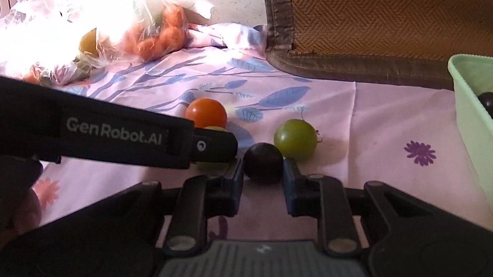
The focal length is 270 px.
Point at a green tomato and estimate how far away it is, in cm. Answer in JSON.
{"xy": [295, 140], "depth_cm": 17.1}
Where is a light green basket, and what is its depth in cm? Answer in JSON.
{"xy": [488, 158], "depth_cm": 12.3}
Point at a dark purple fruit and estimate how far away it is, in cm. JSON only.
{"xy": [263, 162], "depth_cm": 14.1}
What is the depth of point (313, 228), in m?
0.134
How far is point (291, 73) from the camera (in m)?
0.303
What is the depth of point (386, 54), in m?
0.287
